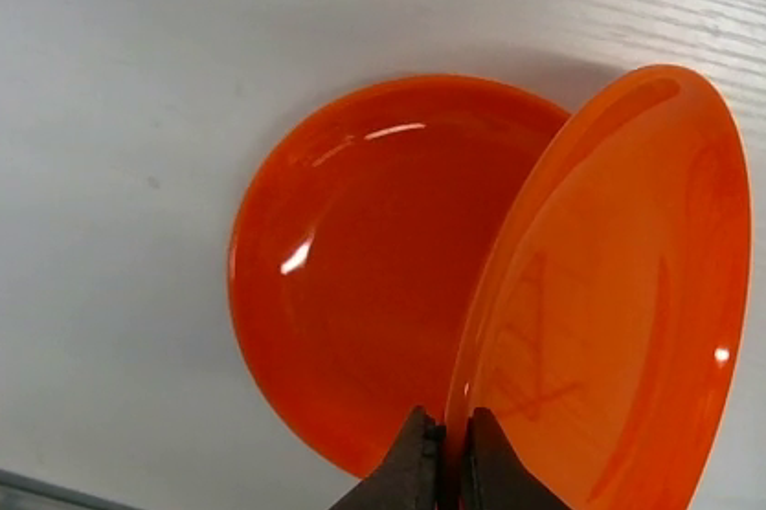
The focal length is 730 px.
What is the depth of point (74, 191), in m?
0.258
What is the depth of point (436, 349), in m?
0.246
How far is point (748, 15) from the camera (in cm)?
21.2
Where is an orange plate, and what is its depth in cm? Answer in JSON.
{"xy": [370, 213], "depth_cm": 23.8}
